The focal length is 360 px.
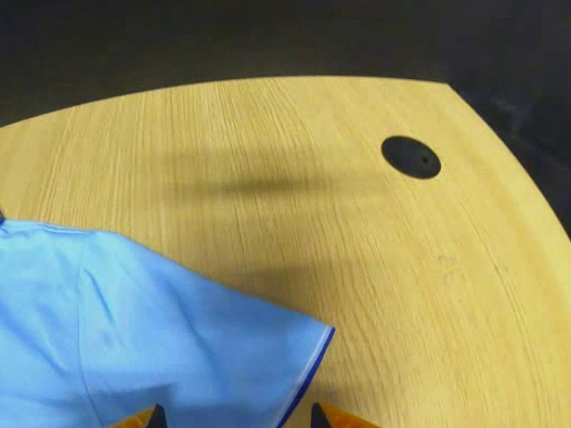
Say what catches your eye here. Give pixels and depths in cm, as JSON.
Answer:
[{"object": "sleeve hem", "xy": [285, 414], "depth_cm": 14.6}]

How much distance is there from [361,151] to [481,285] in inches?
5.76

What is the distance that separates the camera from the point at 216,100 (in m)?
0.303

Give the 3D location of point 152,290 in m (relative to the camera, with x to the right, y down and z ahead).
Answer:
(-0.074, 0.048, 0.179)

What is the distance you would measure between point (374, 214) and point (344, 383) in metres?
0.126

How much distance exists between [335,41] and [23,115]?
0.323m

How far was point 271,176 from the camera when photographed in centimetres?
24.5

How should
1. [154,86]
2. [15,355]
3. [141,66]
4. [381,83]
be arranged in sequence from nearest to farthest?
1. [15,355]
2. [141,66]
3. [154,86]
4. [381,83]

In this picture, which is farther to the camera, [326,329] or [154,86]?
[154,86]

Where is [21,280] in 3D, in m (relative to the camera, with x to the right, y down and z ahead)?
(-0.163, 0.042, 0.166)

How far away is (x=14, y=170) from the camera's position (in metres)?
0.235

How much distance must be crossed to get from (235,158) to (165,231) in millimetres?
84

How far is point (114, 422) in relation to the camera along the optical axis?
0.423 feet

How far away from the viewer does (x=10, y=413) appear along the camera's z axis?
0.110 metres

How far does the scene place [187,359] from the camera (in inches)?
6.23

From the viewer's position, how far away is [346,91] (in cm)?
33.2

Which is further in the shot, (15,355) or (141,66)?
(141,66)

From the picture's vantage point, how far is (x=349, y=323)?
0.595 feet
